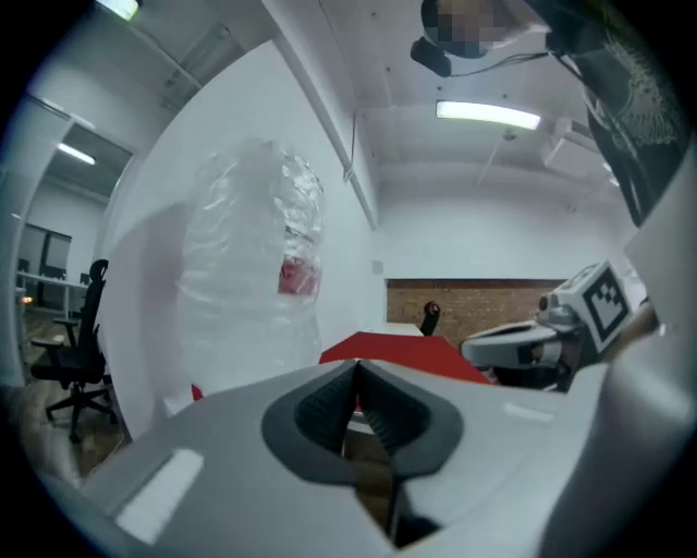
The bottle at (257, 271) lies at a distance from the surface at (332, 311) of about 83 cm.
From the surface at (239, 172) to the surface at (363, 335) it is 136 cm.
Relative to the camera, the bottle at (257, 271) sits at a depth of 19 cm.
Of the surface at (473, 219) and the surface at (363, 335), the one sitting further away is the surface at (473, 219).
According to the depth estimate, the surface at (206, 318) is 16 cm from the camera.
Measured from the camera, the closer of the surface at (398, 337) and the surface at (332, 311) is the surface at (332, 311).
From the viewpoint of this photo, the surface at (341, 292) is 113 cm away.
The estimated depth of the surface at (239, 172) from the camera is 18 cm.
